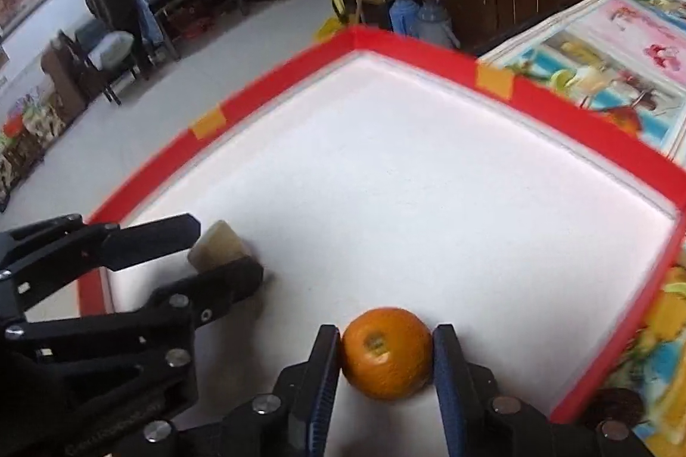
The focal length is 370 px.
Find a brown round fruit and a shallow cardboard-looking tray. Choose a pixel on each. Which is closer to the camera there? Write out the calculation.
Brown round fruit: at (386, 345), depth ≈ 11.1 cm
Shallow cardboard-looking tray: at (382, 170), depth ≈ 18.6 cm
Comparison: 11.1 < 18.6
Closer: brown round fruit
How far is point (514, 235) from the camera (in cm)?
15.0
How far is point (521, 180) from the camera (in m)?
0.165
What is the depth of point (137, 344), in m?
0.088
